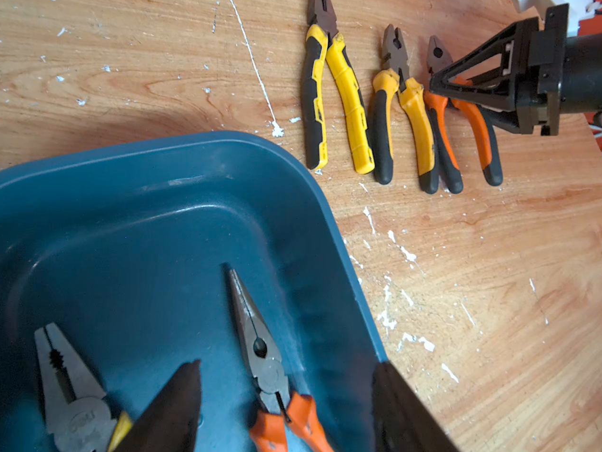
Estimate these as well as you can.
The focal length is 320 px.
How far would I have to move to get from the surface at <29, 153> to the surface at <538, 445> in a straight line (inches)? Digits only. 16.5
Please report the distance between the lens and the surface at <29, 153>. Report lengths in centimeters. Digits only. 16.3
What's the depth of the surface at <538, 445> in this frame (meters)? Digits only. 0.293
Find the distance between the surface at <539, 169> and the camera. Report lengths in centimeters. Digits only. 41.0
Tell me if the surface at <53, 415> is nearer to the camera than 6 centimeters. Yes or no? No
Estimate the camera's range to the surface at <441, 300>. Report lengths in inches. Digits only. 11.1
